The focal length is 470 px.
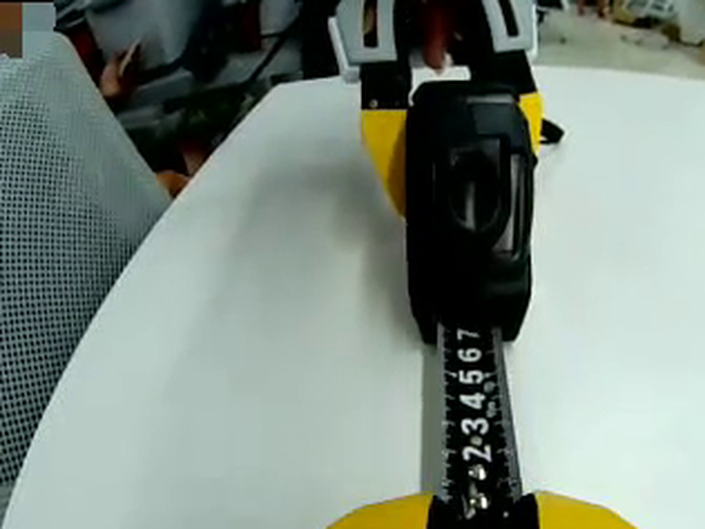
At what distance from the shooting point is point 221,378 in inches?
7.32

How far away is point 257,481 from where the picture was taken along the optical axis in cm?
14.2

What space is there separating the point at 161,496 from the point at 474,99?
18.5cm

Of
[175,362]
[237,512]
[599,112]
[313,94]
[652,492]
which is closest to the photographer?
[652,492]

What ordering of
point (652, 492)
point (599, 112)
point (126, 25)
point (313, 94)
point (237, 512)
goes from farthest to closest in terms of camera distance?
point (126, 25)
point (313, 94)
point (599, 112)
point (237, 512)
point (652, 492)

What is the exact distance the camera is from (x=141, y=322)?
228 millimetres

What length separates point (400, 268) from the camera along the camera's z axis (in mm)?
229

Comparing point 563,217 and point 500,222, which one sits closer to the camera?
point 500,222

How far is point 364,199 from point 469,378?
0.16 meters

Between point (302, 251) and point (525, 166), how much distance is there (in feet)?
0.44

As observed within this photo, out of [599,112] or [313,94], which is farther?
[313,94]

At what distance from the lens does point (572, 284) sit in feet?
0.66

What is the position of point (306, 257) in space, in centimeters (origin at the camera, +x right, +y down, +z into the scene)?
(-2.4, -0.3, 25.0)

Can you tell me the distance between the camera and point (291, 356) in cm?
19.1

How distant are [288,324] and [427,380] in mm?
70

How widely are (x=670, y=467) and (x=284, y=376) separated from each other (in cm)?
14.3

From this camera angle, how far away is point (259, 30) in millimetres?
1125

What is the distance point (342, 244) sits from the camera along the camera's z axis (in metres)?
0.26

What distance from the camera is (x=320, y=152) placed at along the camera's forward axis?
36.2 cm

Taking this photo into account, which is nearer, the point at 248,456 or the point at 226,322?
the point at 248,456

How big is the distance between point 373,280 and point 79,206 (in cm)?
20.8

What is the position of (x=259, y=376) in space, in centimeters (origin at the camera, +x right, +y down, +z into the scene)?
(-3.8, 4.4, 18.4)

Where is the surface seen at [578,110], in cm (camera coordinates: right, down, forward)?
(20.2, -14.5, 38.3)
